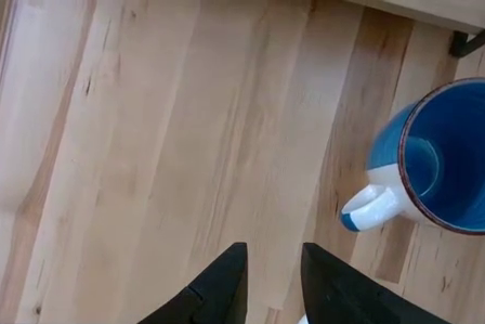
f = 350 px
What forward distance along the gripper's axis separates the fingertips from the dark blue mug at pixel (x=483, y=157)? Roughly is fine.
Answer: 0.13 metres
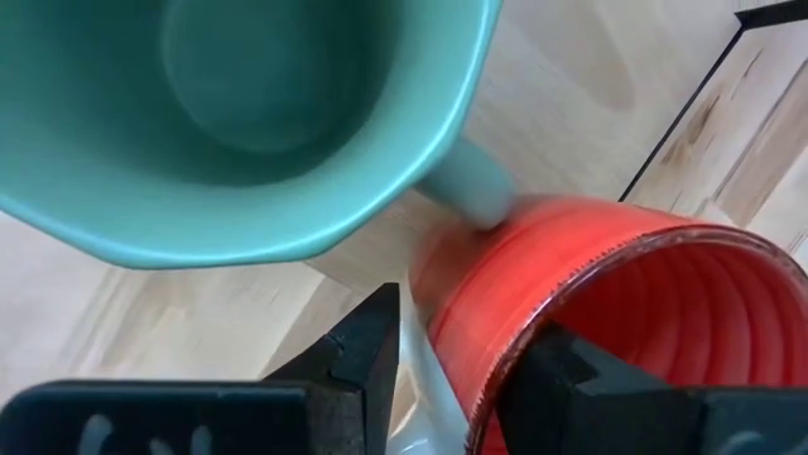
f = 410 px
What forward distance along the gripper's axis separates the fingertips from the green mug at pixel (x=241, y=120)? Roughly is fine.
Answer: 0.06 metres
